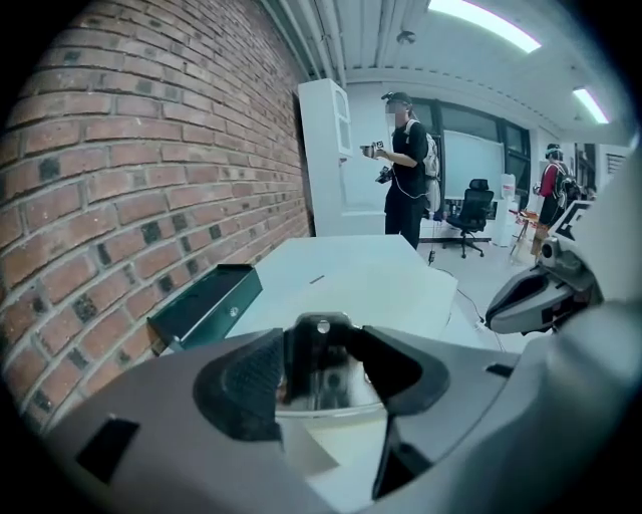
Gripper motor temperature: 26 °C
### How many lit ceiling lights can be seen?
Two

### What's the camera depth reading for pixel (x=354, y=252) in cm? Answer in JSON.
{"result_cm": 57.2}

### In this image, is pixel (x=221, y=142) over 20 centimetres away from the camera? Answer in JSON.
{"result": true}

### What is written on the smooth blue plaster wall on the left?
The wall on the left is not smooth blue plaster; it is reddish-brown brick, and no writing is visible on it.

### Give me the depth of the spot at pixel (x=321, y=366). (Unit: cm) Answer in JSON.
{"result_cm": 8.7}

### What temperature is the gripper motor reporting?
The gripper motor is reporting 26 °C.

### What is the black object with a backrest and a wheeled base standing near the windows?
An office chair

